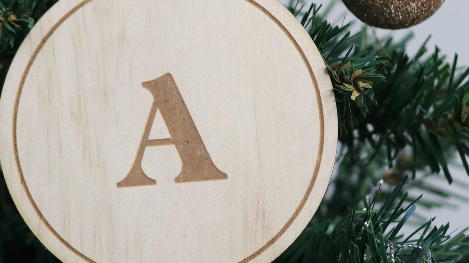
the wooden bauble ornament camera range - 30.5 cm
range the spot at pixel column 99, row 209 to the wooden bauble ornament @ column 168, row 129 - 2.8 cm
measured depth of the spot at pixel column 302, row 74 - 30.3 cm
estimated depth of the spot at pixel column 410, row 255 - 29.4 cm
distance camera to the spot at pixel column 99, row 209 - 30.2 cm
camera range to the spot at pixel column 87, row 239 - 30.1 cm
